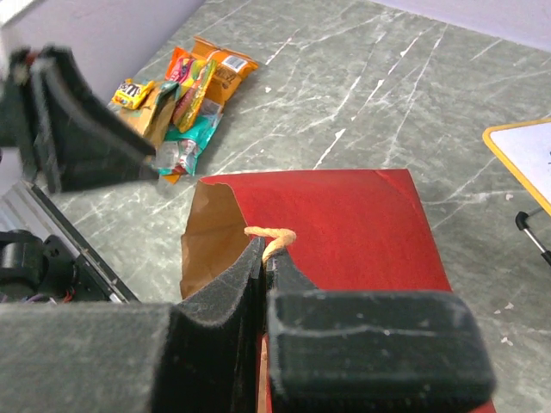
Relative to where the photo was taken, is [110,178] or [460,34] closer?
[110,178]

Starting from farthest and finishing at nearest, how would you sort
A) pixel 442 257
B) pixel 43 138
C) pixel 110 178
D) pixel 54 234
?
pixel 54 234 > pixel 442 257 > pixel 110 178 > pixel 43 138

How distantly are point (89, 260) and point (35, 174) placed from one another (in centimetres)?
39.4

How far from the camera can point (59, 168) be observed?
26.5 centimetres

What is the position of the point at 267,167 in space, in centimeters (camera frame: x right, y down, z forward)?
(-2.5, -6.3, 57.9)

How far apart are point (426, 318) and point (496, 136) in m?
0.39

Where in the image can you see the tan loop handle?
(274, 234)

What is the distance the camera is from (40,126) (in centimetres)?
25.0

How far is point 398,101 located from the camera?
560 mm

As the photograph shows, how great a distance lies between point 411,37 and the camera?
1.980 feet

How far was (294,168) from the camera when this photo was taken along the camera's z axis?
0.56m

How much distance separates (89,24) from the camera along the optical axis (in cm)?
67.7

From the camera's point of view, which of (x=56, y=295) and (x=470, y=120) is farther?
(x=56, y=295)

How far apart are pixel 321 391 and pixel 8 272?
576 mm

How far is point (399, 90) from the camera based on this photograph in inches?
22.35

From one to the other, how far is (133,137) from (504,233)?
468 mm

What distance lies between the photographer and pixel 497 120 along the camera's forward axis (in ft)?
1.65

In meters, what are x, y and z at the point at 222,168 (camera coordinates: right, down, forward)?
(-0.106, -0.064, 0.603)
